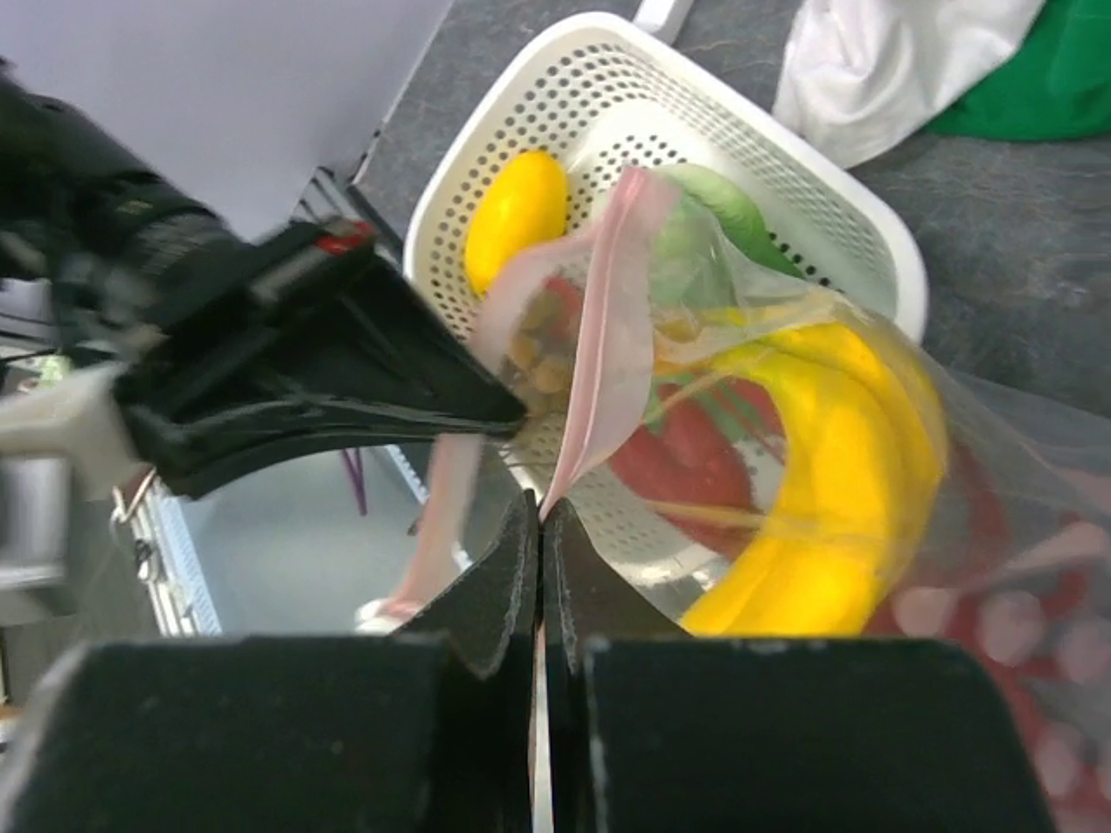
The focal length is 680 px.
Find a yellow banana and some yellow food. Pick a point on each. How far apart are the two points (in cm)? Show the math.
Yellow banana: pixel (861, 417), depth ≈ 21.3 cm
Yellow food: pixel (523, 209), depth ≈ 49.9 cm
Offset in the image plane ≈ 19.4 cm
Depth offset = 49.9 - 21.3 = 28.6 cm
Straight-line distance = √(offset in the image plane² + depth offset²) = √(19.4² + 28.6²) = 34.6 cm
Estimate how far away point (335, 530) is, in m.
0.671
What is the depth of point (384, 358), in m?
0.244
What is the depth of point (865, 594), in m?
0.205
